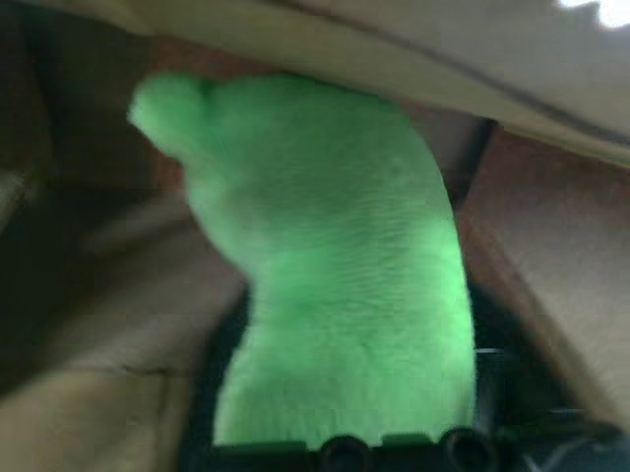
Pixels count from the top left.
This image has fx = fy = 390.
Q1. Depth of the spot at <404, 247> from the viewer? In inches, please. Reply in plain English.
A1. The spot at <404, 247> appears at a camera distance of 2.9 in.

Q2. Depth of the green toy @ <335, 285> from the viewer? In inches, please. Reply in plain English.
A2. The green toy @ <335, 285> appears at a camera distance of 2.8 in.

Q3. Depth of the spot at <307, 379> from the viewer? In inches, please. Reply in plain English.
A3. The spot at <307, 379> appears at a camera distance of 2.4 in.

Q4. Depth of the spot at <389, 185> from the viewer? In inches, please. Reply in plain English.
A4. The spot at <389, 185> appears at a camera distance of 3.1 in.

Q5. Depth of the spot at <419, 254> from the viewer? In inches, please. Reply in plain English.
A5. The spot at <419, 254> appears at a camera distance of 2.9 in.

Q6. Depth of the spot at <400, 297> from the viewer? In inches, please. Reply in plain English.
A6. The spot at <400, 297> appears at a camera distance of 2.8 in.

